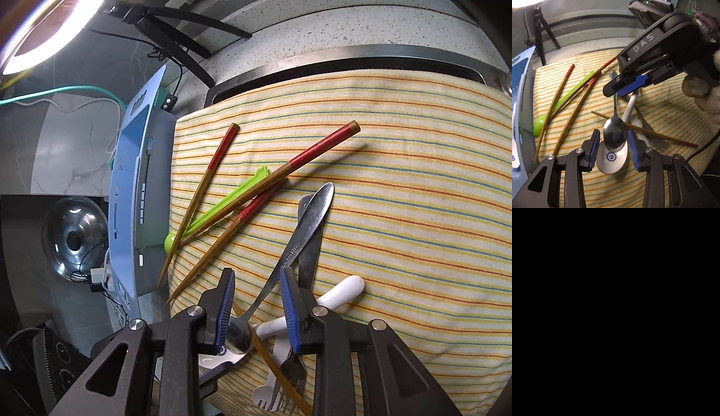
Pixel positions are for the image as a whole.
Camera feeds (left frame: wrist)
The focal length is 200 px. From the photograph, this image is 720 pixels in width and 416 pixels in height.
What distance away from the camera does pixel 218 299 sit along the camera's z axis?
90mm

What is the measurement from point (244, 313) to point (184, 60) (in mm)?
308

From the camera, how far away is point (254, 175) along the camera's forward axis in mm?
147

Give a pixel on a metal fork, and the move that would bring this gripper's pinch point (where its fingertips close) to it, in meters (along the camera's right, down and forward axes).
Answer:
(294, 368), offset (0.028, 0.078, -0.007)

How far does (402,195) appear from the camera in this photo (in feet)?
0.283

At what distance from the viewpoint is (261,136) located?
0.144 meters

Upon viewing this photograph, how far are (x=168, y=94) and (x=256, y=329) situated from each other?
408mm

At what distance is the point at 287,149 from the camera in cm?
13.1

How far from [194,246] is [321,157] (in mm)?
149

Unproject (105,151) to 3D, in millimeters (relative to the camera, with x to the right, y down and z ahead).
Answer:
(-442, -208, 426)

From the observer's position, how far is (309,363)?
0.386 ft

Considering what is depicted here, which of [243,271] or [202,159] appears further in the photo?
[202,159]

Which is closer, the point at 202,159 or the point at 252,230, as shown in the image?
the point at 252,230

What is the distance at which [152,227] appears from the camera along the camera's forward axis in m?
0.222

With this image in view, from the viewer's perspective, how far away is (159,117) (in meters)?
0.200

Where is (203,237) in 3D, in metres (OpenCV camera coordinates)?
(-0.052, 0.015, 0.187)

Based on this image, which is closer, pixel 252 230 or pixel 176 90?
pixel 252 230

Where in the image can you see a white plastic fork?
[265,394]

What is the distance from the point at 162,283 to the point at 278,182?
0.689 ft
